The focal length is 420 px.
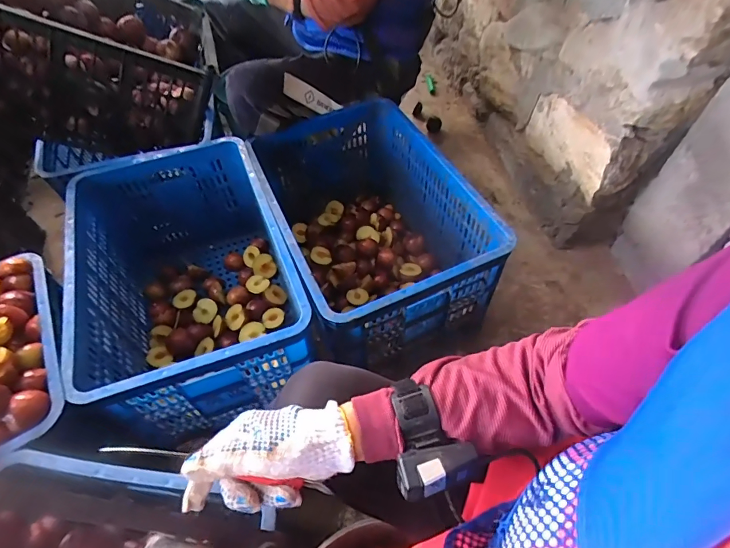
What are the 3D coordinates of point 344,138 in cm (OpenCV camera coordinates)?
(-5.3, -35.1, 107.5)

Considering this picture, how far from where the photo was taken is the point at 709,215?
2.538 ft

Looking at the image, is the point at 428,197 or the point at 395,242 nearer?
the point at 428,197

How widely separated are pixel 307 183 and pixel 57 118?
1.921ft

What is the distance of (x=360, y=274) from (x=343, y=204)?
0.865ft

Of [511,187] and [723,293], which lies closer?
[723,293]

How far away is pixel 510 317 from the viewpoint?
3.468 ft

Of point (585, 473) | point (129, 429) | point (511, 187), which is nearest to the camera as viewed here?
point (585, 473)

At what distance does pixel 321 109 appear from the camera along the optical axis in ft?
3.211

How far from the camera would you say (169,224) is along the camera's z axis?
108.4 centimetres

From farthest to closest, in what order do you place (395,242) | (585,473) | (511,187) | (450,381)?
1. (511,187)
2. (395,242)
3. (450,381)
4. (585,473)

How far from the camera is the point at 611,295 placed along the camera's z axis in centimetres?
103.9

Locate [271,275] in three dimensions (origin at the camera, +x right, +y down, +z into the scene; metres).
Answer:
(-0.241, 0.004, 1.070)

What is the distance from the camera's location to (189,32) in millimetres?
1117

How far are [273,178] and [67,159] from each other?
48.8cm

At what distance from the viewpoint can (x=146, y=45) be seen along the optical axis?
1068 mm

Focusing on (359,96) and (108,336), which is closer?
(108,336)

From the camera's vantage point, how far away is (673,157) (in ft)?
2.713

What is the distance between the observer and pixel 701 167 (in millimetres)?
759

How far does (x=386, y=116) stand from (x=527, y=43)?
0.391m

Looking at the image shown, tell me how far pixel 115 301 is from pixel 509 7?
117.5cm

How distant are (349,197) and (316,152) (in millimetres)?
180

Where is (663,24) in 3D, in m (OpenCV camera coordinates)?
(0.517, -0.431, 0.718)
